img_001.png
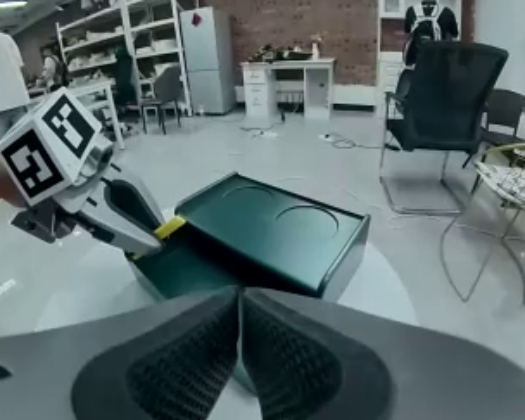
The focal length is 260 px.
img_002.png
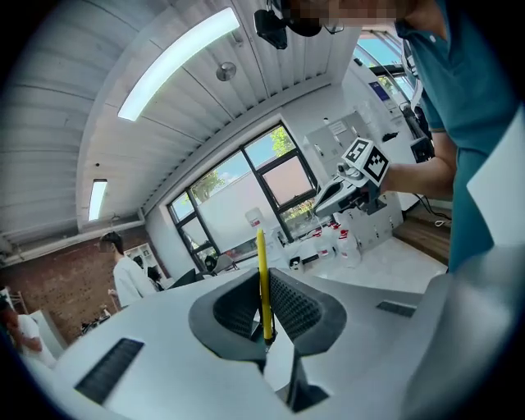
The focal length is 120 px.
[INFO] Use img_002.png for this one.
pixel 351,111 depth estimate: 1.839 meters.
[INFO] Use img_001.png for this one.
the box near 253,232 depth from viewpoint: 0.350 meters.
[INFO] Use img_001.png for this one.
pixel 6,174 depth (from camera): 0.187 meters.
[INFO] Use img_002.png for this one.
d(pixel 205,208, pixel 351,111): 4.166 meters.
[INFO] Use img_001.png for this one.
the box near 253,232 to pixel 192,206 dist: 0.115 meters.
